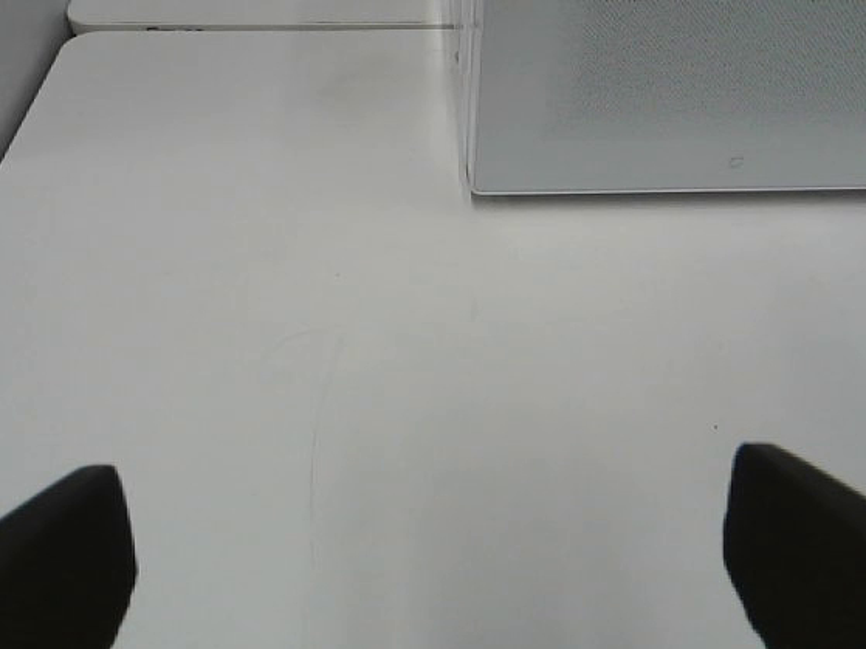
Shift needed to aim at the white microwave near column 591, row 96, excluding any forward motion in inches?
Right: 4.1 inches, up: 1.7 inches.
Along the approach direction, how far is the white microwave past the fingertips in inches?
15.6 inches.
